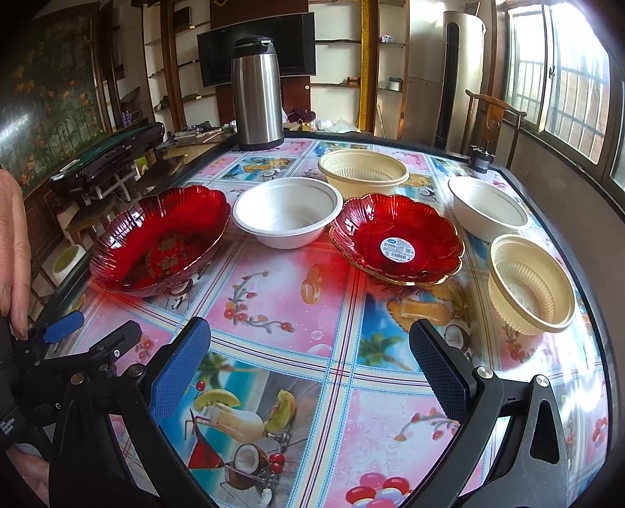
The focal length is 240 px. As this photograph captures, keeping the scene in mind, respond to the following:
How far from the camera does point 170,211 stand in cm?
31.9

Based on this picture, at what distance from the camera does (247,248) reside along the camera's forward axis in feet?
0.949

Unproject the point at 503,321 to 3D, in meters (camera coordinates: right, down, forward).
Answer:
(0.213, 0.073, 0.195)

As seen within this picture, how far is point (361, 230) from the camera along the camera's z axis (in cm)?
28.9

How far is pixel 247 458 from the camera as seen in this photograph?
0.124 m

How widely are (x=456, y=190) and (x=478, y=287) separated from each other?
0.164 meters

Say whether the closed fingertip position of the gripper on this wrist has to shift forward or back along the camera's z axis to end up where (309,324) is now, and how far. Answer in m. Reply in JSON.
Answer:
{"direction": "forward", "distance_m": 0.082}

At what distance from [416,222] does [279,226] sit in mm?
184

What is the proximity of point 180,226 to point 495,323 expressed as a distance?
16.95 inches

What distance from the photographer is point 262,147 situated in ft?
1.838

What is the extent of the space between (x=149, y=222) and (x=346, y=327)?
30.7cm

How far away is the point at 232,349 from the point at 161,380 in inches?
5.48

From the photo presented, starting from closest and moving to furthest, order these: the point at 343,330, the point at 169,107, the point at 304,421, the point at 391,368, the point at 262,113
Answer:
the point at 304,421
the point at 391,368
the point at 343,330
the point at 262,113
the point at 169,107

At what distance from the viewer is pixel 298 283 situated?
248mm

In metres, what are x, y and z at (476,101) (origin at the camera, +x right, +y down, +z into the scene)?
(1.211, -1.120, 1.158)

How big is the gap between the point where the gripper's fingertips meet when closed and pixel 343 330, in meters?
0.088

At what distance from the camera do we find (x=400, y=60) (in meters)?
1.482

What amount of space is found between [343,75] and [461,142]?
122.5cm

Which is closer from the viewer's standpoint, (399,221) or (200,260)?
(200,260)

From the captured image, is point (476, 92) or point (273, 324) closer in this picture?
point (273, 324)

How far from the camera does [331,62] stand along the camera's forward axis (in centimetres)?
171.6

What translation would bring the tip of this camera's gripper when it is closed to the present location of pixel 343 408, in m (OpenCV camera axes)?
(0.025, 0.079, 0.026)

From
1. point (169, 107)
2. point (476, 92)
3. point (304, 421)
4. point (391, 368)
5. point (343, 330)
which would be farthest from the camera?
point (169, 107)

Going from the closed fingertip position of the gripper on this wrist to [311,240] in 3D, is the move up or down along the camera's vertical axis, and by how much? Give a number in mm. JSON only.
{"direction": "up", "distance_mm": 54}

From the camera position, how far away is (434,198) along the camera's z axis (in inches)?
14.82

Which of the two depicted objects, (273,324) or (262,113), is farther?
(262,113)

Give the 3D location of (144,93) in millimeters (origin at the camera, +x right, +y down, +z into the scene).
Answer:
(-2168, -2123, 2053)
